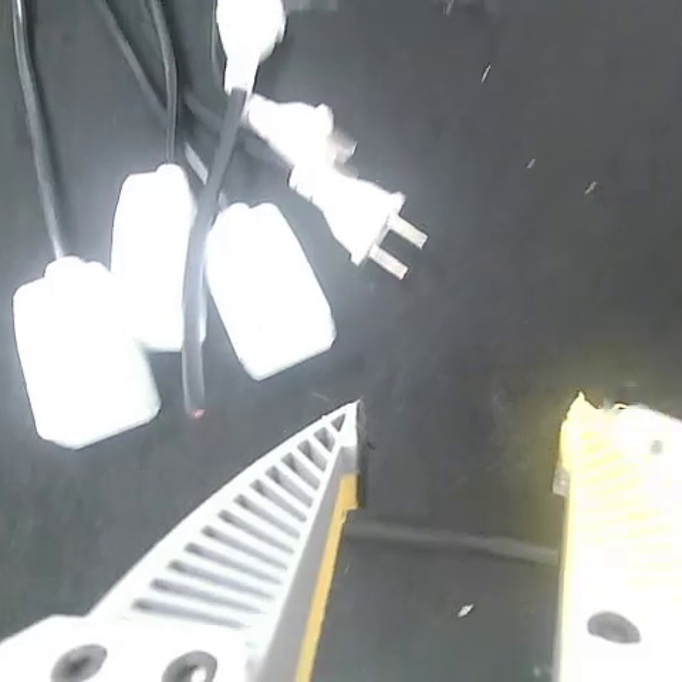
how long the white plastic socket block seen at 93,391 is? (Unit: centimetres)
5.8 cm
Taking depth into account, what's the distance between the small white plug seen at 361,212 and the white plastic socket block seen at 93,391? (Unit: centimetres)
9.9 cm
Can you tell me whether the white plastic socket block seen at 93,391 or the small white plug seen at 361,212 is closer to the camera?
The white plastic socket block
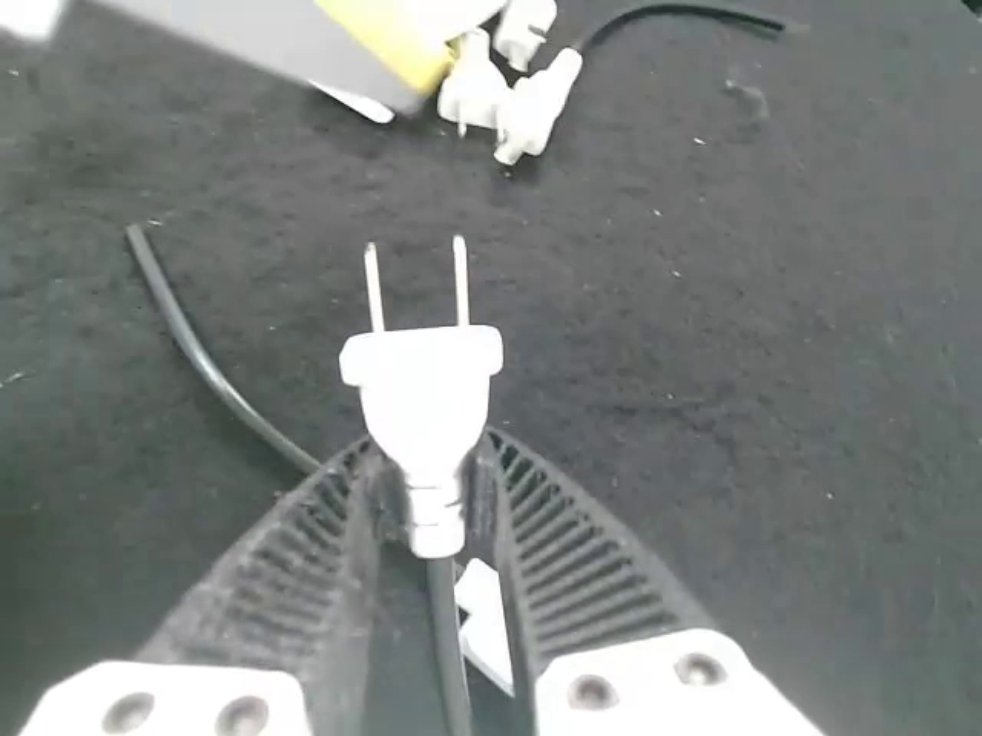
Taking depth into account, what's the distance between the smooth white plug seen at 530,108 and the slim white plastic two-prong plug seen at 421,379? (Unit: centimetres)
13.5 cm
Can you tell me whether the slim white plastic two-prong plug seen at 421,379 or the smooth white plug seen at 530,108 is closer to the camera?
The slim white plastic two-prong plug
